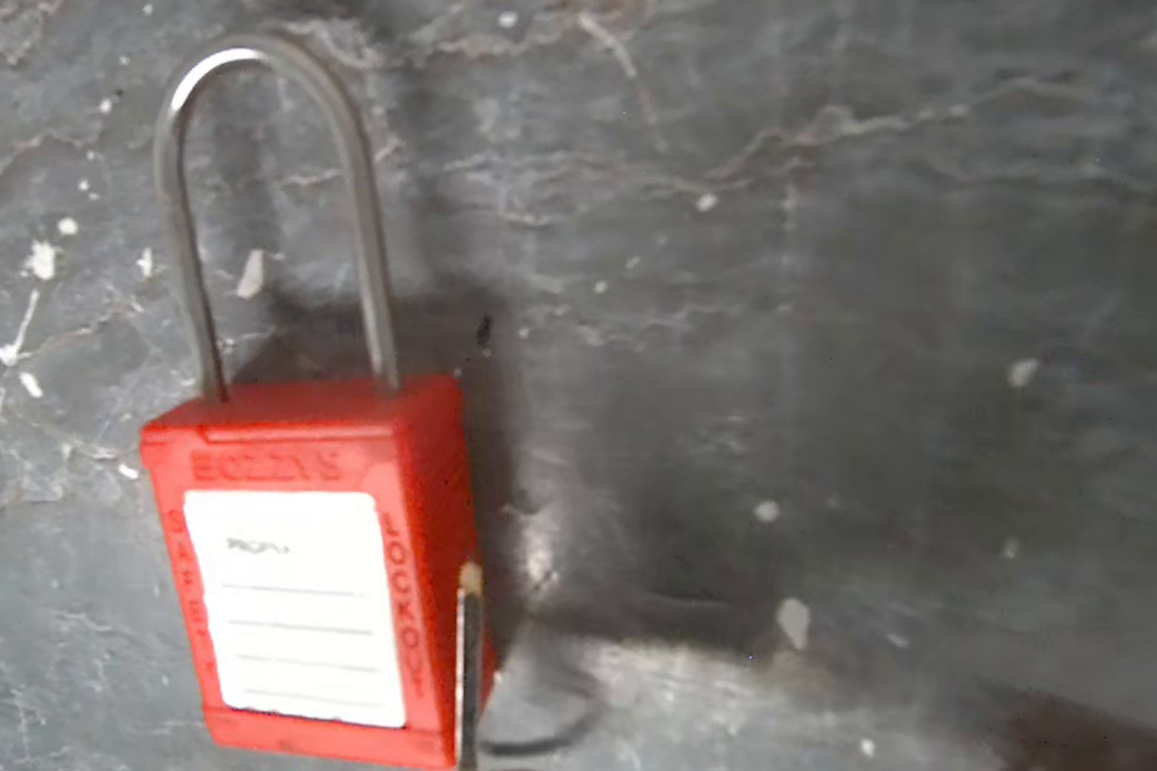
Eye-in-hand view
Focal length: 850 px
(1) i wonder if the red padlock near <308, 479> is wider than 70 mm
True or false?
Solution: false
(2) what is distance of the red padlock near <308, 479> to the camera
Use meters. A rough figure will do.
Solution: 0.10 m
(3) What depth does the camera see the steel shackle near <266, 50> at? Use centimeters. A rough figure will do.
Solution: 10 cm
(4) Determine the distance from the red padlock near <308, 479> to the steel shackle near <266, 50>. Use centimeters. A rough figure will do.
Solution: 5 cm
